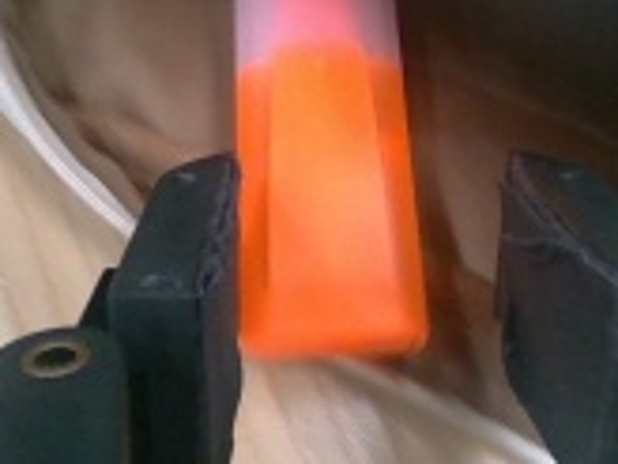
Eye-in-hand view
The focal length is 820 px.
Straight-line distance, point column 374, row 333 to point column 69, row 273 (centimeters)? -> approx. 5.4 cm
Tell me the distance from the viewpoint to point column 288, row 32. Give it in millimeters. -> approx. 105 mm
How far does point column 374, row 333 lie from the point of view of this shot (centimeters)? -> approx. 9.2 cm
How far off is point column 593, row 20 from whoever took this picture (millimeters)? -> approx. 140 mm
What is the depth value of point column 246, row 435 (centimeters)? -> approx. 11.7 cm
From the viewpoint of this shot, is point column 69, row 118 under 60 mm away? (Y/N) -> N
